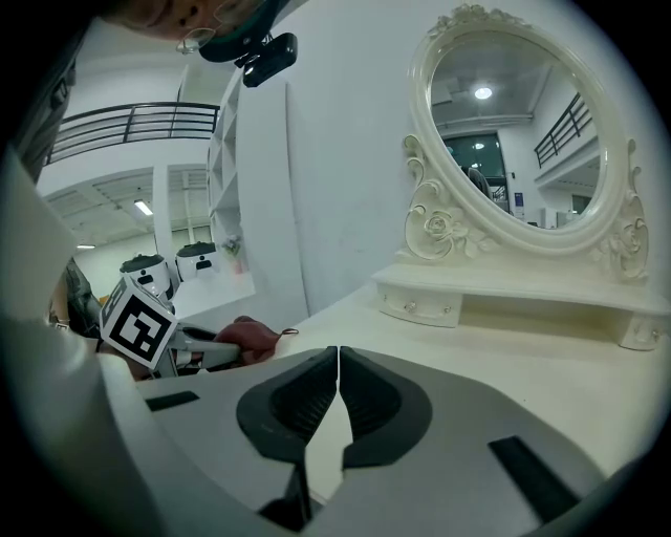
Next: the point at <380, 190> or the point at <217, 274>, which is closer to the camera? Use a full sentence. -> In this photo, of the point at <380, 190> and the point at <217, 274>, the one closer to the camera is the point at <380, 190>.
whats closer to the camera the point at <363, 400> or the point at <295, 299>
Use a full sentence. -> Depth-wise, of the point at <363, 400> and the point at <295, 299>, the nearer is the point at <363, 400>.
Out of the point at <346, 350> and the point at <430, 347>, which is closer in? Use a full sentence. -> Between the point at <346, 350> and the point at <430, 347>, the lens is nearest to the point at <346, 350>.
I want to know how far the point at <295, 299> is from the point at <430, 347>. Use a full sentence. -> The straight-line distance between the point at <295, 299> and the point at <430, 347> is 25.8 inches.
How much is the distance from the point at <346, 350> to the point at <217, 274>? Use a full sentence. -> The direct distance between the point at <346, 350> and the point at <217, 274> works out to 63.5 inches.
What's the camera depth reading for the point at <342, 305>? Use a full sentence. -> The distance from the camera to the point at <342, 305> is 16.6 inches.
